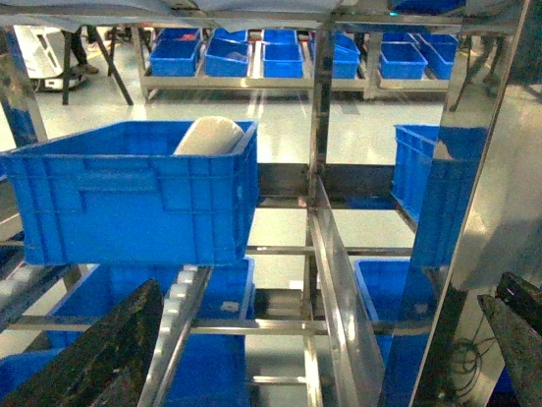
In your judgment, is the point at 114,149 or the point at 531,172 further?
the point at 114,149

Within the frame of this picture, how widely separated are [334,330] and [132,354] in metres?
0.44

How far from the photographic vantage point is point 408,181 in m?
0.83

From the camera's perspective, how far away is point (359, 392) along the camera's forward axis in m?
0.37

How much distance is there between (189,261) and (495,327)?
1.679 ft

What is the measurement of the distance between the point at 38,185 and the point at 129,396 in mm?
531

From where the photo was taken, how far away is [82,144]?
773 millimetres

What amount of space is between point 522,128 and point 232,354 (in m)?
0.75

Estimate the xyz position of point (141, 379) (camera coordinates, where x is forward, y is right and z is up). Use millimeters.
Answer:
(91, -29, -40)

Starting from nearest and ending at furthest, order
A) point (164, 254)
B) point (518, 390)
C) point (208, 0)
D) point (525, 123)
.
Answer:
point (518, 390) → point (525, 123) → point (208, 0) → point (164, 254)

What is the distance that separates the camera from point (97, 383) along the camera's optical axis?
7.4cm

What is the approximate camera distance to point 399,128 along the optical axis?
0.88m

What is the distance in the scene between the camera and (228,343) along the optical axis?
30.87 inches

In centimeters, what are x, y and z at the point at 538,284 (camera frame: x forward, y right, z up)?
(15.3, 10.8, -3.3)

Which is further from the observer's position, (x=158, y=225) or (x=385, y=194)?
(x=385, y=194)

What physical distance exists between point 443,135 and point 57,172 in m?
0.51

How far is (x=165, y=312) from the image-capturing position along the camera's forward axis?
494mm

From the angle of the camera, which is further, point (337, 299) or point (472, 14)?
point (337, 299)

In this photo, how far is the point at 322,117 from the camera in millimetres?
871

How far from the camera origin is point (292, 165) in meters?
0.94

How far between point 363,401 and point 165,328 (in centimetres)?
23.3

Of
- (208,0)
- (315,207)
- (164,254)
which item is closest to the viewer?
(208,0)

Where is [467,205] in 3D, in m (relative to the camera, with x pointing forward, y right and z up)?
(0.143, 0.073, -0.001)
